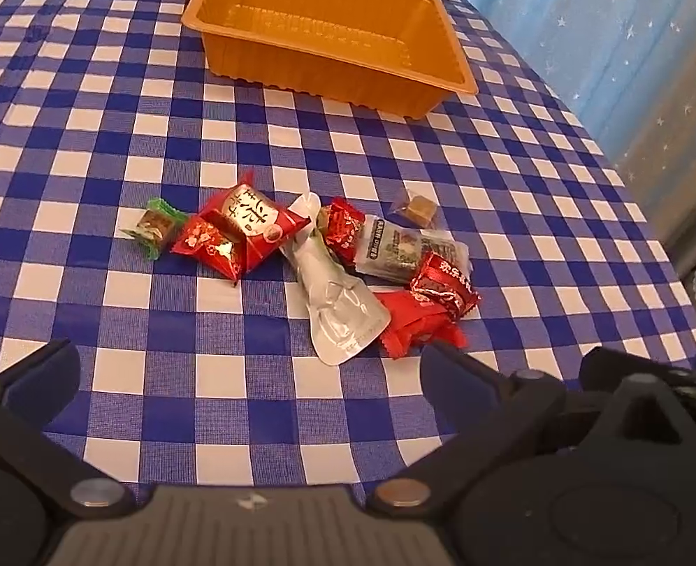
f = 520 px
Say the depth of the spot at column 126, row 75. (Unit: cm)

In camera coordinates, the spot at column 126, row 75 has a depth of 41.7 centimetres.

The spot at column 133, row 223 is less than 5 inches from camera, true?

No

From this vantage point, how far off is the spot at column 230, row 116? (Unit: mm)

The spot at column 230, row 116 lies at roughly 423 millimetres from the camera.

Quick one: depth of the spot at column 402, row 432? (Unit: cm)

The spot at column 402, row 432 has a depth from the camera of 29.8 centimetres.

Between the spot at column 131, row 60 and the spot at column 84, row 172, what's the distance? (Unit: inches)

The spot at column 131, row 60 and the spot at column 84, row 172 sit about 6.5 inches from each other.

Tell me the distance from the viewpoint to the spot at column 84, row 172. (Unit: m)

Measured from the camera, the spot at column 84, row 172 is 0.337 metres away.

